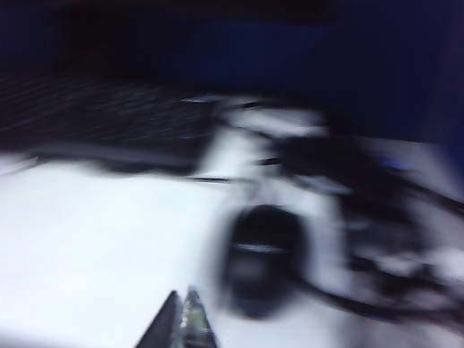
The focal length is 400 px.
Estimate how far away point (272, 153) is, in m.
0.411
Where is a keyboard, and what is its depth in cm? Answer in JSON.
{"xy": [130, 127], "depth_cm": 45.2}
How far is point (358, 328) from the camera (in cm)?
26.2
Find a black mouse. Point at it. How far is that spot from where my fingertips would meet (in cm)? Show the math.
Where the fingertips would meet: at (182, 296), depth ≈ 9.6 cm
Black mouse: at (267, 247), depth ≈ 26.8 cm
Forward = object depth − fingertip depth = 26.8 − 9.6 = 17.2 cm
Right of the fingertips ≈ 4.0 cm
Down from the fingertips ≈ 3.5 cm
Straight-line distance = √(forward² + right² + down²) = √(17.2² + 4.0² + 3.5²) = 18.0 cm
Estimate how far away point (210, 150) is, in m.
0.457
